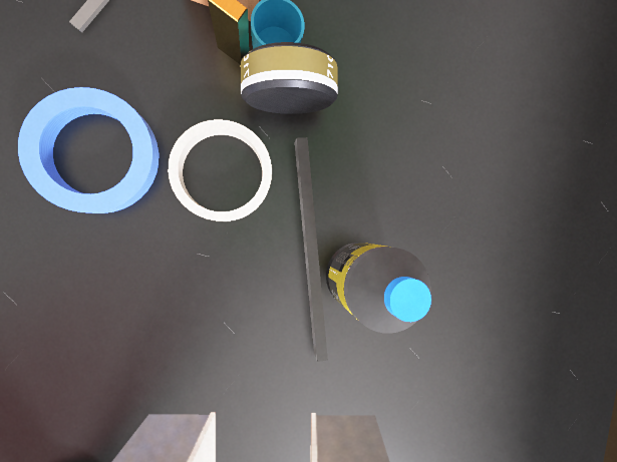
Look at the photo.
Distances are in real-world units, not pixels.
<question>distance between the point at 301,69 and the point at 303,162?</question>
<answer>3.5 inches</answer>
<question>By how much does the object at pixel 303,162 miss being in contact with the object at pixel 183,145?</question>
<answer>1.0 inches</answer>
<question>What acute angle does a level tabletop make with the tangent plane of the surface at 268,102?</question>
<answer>90 degrees</answer>
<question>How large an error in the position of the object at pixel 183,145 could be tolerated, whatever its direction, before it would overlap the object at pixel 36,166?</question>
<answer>0.6 inches</answer>
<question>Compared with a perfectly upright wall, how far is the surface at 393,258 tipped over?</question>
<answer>37 degrees</answer>
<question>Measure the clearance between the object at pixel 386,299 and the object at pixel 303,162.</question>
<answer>0.4 inches</answer>
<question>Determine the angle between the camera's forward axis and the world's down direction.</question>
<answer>8 degrees</answer>
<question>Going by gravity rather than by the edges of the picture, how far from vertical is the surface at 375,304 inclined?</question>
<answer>38 degrees</answer>
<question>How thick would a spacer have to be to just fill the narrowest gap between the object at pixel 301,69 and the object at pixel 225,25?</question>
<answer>0.5 inches</answer>
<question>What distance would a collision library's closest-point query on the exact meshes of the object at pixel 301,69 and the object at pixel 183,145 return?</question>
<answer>0.8 inches</answer>
